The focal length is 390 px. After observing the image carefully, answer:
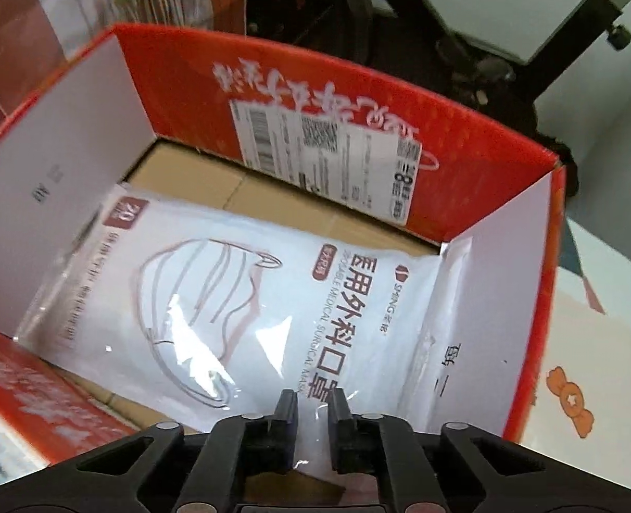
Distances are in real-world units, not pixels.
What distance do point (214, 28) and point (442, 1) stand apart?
1.847 feet

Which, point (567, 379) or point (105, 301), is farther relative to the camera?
point (567, 379)

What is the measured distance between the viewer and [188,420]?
0.20 meters

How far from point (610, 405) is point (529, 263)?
0.19m

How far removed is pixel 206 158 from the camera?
304mm

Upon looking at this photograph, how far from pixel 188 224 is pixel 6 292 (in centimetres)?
13.9

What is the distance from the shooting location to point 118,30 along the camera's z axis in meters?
0.21

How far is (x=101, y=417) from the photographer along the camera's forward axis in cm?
17.2

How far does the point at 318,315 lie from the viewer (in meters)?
0.22

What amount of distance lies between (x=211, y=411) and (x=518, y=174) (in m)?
0.21

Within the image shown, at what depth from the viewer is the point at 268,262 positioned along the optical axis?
23.1cm

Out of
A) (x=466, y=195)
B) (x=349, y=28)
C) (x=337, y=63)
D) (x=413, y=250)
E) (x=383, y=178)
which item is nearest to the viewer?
(x=337, y=63)

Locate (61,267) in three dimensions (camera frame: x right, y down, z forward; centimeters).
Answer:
(-18.6, 0.3, 24.2)

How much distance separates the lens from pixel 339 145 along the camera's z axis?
0.761 ft

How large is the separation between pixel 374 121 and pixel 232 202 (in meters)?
0.13

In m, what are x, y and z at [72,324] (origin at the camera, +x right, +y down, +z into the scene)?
(-0.159, 0.040, 0.216)

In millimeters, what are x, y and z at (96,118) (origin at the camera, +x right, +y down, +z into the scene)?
(-156, -104, 237)

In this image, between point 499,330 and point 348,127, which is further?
point 348,127

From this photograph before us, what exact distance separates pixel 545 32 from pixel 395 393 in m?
0.94

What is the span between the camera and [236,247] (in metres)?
0.24

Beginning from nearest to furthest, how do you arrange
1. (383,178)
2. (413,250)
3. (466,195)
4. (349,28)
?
(466,195) → (383,178) → (413,250) → (349,28)

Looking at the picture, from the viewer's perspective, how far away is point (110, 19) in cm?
41.8
